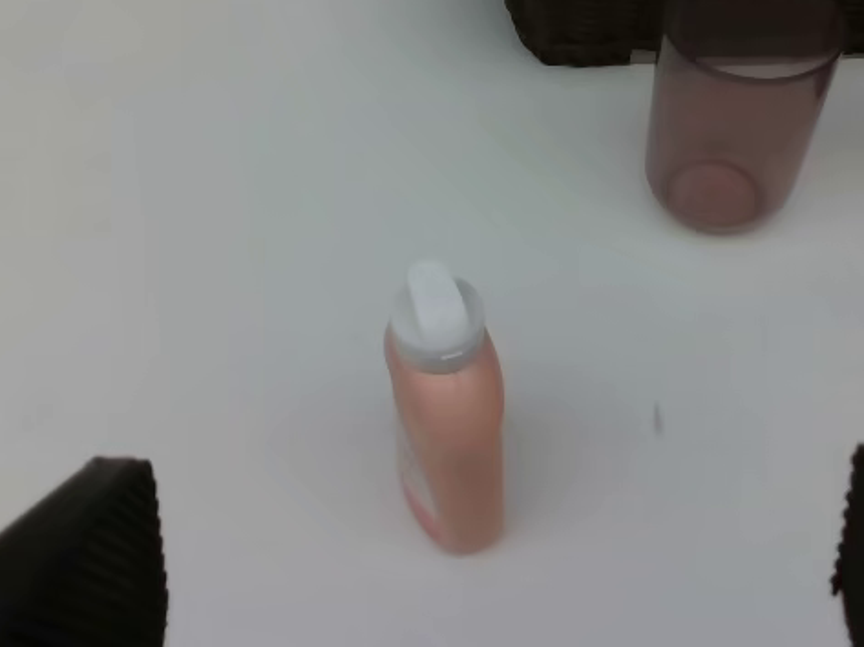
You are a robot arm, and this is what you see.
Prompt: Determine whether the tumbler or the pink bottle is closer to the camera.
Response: The pink bottle.

